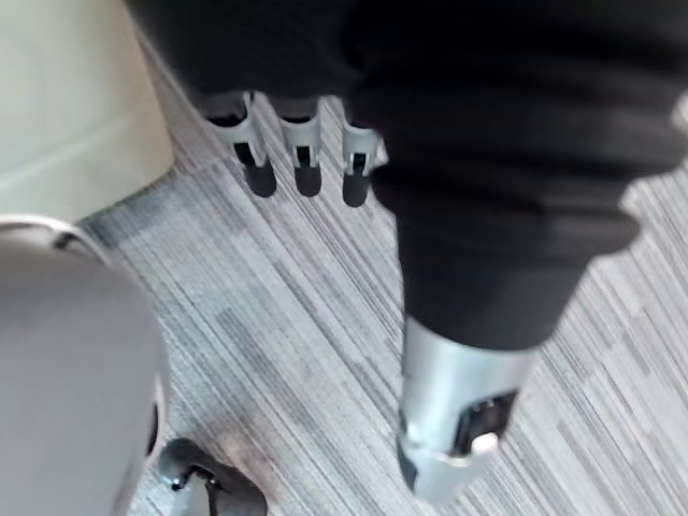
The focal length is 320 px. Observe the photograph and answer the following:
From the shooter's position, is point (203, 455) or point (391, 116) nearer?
point (391, 116)

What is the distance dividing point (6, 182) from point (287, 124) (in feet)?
0.92

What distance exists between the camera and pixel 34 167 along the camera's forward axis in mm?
279

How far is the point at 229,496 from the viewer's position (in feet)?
1.59

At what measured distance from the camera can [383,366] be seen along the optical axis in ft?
1.94

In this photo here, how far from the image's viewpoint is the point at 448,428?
0.205 ft

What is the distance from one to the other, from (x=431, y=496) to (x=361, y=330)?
520mm

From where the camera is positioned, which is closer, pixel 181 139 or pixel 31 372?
pixel 31 372

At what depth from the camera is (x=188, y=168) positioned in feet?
1.76

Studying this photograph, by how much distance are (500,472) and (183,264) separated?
0.69 meters

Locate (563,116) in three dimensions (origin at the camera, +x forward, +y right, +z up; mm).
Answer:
(38, 24, 18)

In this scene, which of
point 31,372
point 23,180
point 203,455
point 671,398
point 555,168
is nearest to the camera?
point 555,168

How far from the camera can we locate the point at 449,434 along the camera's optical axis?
63 mm

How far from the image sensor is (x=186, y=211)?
0.53 m

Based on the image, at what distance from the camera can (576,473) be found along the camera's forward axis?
0.68 meters

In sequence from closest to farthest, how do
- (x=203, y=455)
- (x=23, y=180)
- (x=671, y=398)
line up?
1. (x=23, y=180)
2. (x=203, y=455)
3. (x=671, y=398)

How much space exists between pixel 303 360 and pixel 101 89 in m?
0.43

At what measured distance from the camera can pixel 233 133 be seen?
0.13 m

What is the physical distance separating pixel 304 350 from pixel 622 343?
0.74 metres

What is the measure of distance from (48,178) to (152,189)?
221 millimetres

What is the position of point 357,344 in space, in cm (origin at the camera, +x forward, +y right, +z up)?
(58.3, 0.7, -13.5)

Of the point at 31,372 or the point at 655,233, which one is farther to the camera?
the point at 655,233

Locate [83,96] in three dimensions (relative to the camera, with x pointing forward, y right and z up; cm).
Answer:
(27.3, -22.8, 14.6)
